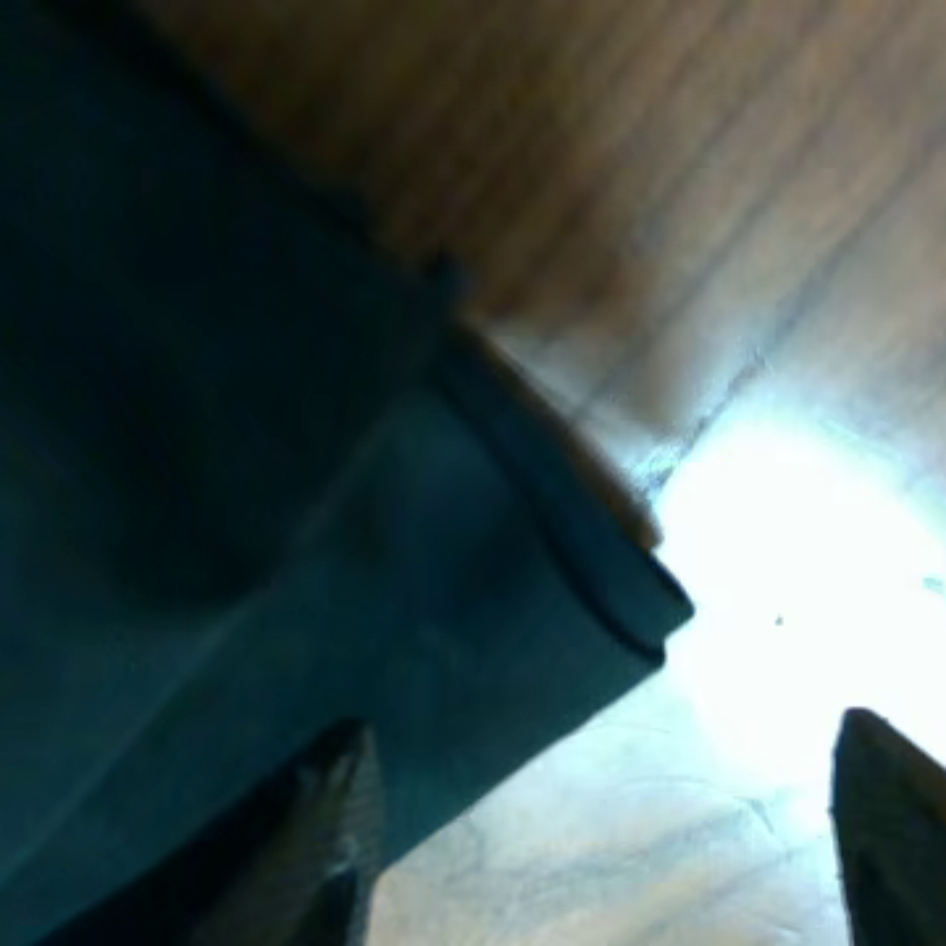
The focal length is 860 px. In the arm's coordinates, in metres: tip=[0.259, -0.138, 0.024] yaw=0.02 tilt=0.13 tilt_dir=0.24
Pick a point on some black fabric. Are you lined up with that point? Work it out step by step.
Black fabric: pixel (182, 521)
Where the gripper would land: (568, 603)
Error right in the image ≈ -0.054 m
Error up in the image ≈ 0.017 m
Image right, in the arm's axes = (cos(yaw), sin(yaw)) = (cos(0.02), sin(0.02)) = (1.000, 0.020)
Image up, in the arm's axes = (-sin(yaw), cos(yaw)) = (-0.020, 1.000)
Move = error right * image right + error up * image up = -0.054 * (1.000, 0.020) + 0.017 * (-0.020, 1.000) = (-0.054, 0.016) m
Target = tip + move = (0.259, -0.138) + (-0.054, 0.016) = (0.205, -0.122) m
Length of the move = sqrt((-0.054)^2 + 0.016^2) = 0.056 m
Lined up (within 0.02 m)? 0.056 >= 0.02, so no
